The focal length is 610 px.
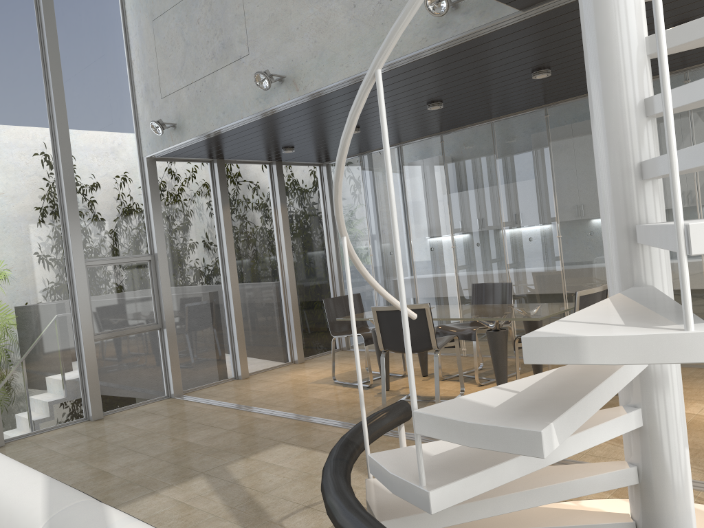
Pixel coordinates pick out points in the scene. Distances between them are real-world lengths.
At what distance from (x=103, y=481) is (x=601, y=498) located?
10.7 ft

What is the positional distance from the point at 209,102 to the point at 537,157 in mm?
3413

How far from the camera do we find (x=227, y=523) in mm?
3356

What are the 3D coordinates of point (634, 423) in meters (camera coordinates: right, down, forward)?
(0.92, 0.52, 1.98)

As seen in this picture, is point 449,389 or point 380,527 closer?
point 380,527

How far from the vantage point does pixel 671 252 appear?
565 cm

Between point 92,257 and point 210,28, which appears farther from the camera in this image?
point 92,257

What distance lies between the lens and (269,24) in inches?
201

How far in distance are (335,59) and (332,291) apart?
181 inches

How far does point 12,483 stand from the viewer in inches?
87.7

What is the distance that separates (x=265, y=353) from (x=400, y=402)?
524 cm

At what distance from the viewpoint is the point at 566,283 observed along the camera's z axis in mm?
6366

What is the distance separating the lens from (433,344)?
199 inches

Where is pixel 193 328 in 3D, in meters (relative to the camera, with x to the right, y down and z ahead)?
(-1.85, 0.76, 7.13)

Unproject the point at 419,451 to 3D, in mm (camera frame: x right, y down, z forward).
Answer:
(171, 478, 1555)

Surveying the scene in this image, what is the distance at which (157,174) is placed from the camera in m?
6.93

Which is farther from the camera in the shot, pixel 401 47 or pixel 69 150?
pixel 69 150

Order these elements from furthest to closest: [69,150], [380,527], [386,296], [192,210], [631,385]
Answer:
[192,210] → [69,150] → [386,296] → [631,385] → [380,527]

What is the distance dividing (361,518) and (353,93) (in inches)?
155

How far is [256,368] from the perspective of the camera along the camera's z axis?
7.74 meters

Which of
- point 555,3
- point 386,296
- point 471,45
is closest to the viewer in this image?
point 386,296

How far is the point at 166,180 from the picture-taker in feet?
23.0

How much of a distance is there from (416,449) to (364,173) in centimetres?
684
